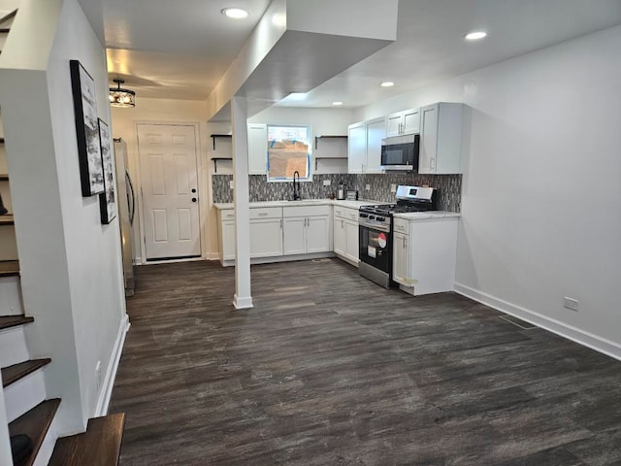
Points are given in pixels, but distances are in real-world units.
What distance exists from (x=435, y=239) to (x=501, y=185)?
0.91 meters

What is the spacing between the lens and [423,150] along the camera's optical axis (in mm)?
4543

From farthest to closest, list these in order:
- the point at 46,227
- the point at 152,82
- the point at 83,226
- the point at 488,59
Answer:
the point at 152,82 > the point at 488,59 > the point at 83,226 > the point at 46,227

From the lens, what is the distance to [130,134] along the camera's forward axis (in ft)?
19.3

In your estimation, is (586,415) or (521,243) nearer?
(586,415)

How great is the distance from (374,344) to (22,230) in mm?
2550

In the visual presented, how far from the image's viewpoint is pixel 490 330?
3.55 m

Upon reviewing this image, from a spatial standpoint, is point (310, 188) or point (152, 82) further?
point (310, 188)

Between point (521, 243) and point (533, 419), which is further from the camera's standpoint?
point (521, 243)

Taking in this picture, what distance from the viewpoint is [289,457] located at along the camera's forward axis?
2.00m

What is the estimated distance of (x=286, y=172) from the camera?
668 centimetres

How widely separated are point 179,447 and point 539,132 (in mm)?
3699

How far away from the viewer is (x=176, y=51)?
340 cm

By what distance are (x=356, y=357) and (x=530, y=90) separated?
2843 mm

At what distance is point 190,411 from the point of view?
239cm

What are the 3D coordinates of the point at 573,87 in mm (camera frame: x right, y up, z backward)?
(2145, 1181, -3225)

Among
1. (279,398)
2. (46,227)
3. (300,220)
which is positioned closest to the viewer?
(46,227)

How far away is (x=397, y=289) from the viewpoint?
4762mm

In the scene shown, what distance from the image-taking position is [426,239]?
4469 millimetres

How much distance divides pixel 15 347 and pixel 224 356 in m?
1.57

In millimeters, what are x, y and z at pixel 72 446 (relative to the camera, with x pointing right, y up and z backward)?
(-1089, -974, -1811)

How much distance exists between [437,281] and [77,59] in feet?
13.1

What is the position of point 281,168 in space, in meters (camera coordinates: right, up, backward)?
(-0.48, 1.08, -6.66)
